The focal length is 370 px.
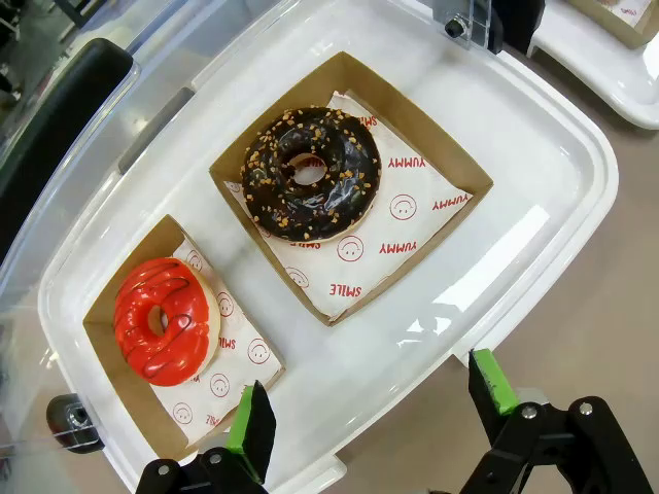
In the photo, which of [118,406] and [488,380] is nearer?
[488,380]

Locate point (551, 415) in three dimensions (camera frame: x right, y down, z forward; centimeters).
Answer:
(6.3, 4.6, 8.5)

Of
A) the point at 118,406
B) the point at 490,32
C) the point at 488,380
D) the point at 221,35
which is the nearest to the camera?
the point at 488,380

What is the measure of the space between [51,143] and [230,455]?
0.305 ft

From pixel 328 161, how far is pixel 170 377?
0.608 ft

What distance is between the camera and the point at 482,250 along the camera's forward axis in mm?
226

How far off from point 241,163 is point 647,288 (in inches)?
12.33

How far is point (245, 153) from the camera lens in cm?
25.0

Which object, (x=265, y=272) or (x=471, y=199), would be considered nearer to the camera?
(x=471, y=199)

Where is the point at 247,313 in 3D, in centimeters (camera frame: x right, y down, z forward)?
(-5.6, 4.3, 25.3)

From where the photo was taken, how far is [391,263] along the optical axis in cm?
23.9

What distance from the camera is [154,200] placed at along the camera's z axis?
28.7 cm

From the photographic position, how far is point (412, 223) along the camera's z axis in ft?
0.784

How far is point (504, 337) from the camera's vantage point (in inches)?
7.87

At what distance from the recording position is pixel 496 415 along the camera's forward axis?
93mm

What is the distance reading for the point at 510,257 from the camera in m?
0.221

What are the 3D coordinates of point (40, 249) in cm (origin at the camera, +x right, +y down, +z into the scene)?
(-29.5, -0.2, 30.2)

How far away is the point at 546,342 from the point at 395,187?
0.147 meters

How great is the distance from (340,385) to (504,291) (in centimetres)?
12.1

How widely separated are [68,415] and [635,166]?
49.5 centimetres

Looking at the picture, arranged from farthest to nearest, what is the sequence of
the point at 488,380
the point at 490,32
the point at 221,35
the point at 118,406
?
1. the point at 221,35
2. the point at 118,406
3. the point at 490,32
4. the point at 488,380

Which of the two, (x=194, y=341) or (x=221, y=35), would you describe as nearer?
(x=194, y=341)

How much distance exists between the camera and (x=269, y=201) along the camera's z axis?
23.6cm
